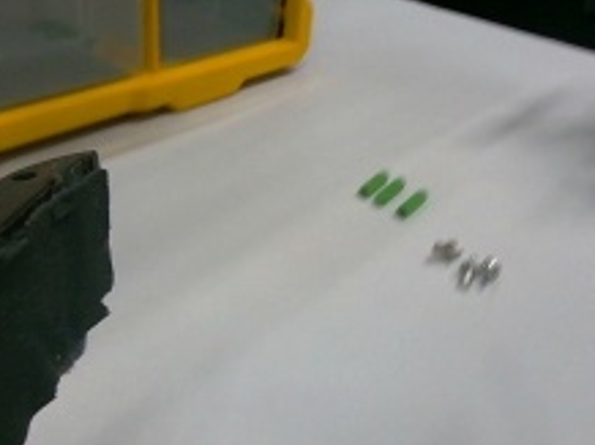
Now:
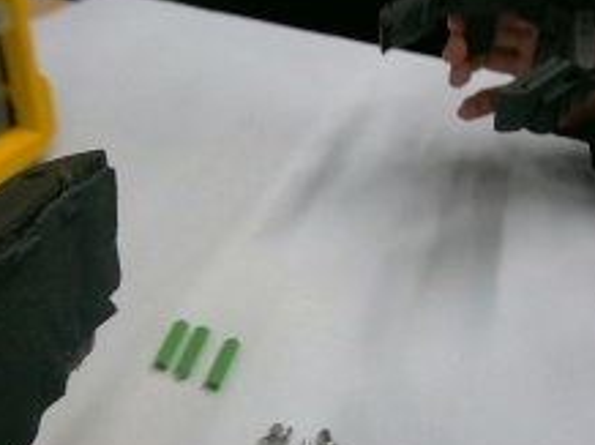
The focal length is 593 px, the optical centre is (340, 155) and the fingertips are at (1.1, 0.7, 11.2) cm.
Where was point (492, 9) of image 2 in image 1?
out of view
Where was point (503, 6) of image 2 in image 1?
out of view
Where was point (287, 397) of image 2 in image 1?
[461, 234]
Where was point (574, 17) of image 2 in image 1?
out of view
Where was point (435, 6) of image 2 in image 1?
out of view
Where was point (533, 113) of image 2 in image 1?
out of view
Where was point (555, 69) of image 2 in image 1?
out of view
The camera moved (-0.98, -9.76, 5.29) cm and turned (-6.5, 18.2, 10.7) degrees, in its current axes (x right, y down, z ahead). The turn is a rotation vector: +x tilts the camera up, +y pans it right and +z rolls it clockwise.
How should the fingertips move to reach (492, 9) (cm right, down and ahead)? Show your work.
Same point in image 1: out of view, so can't triangulate
Estimated depth ≈ 32.9 cm
Right of the camera = (x − centre x) × depth / focal length = (492 − 340) × 32.9 / 593 = 8.4 cm
Down from the camera = (y − centre y) × depth / focal length = (9 − 155) × 32.9 / 593 = -8.1 cm
Offset = (right, down, depth) − fingertips = (8.4, -8.1, 32.9) − (1.1, 0.7, 11.2) = (7.3, -8.8, 21.7) cm
Between the fingers? no
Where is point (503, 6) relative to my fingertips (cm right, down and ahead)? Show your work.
Same point in image 1: out of view, so can't triangulate
Estimated depth ≈ 32.8 cm
Right of the camera = (x − centre x) × depth / focal length = (503 − 340) × 32.8 / 593 = 9.0 cm
Down from the camera = (y − centre y) × depth / focal length = (6 − 155) × 32.8 / 593 = -8.2 cm
Offset = (right, down, depth) − fingertips = (9.0, -8.2, 32.8) − (1.1, 0.7, 11.2) = (7.9, -8.9, 21.6) cm
Between the fingers? no
